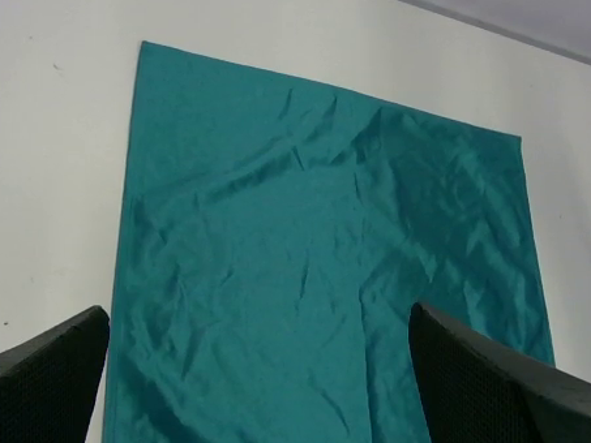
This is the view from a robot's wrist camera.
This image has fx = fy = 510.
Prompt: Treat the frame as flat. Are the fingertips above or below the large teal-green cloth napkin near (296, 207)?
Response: below

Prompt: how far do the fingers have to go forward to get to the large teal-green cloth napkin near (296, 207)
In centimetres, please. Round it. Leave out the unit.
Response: 27

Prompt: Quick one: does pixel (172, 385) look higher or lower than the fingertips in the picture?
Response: lower

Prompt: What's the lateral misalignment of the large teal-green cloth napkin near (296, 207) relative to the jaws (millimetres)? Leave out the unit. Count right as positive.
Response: +40

